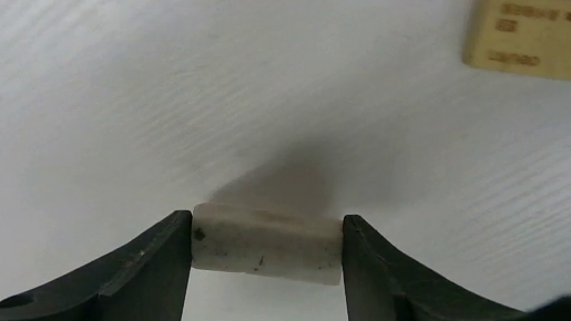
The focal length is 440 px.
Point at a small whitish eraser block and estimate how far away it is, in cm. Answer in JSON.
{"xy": [237, 240], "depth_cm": 14.6}
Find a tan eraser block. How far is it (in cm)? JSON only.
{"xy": [528, 33], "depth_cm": 11.6}
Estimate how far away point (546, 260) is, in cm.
16.0
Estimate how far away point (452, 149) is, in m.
0.144
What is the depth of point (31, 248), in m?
0.172
